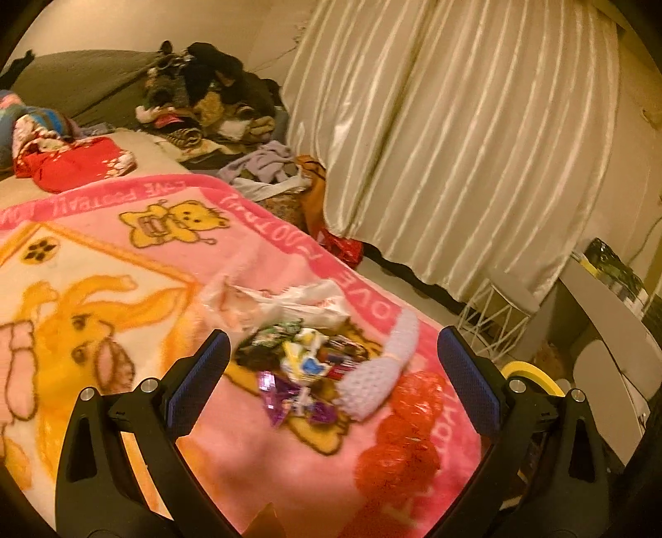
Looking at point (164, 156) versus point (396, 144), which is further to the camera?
point (396, 144)

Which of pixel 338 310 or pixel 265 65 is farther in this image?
pixel 265 65

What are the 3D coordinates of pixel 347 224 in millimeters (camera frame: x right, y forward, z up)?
(99, 1510, 235)

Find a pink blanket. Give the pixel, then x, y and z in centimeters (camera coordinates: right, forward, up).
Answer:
(257,231), at (-14.2, 47.2, 6.1)

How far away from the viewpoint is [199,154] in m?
1.279

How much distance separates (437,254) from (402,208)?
0.333 metres

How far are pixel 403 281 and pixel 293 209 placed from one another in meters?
0.820

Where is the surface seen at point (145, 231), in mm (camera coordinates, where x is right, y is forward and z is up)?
(-324, 358, 56)

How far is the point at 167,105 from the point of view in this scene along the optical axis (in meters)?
1.025

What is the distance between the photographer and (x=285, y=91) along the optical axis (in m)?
1.528

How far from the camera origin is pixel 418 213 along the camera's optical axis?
4.523ft

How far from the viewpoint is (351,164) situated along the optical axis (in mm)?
1386

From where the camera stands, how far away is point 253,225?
1.590 feet

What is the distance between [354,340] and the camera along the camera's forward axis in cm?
33.7

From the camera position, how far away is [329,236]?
154.5 centimetres

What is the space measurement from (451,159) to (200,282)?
4.437 feet

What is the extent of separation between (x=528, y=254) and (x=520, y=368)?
1089 mm

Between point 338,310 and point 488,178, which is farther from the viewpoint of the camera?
point 488,178
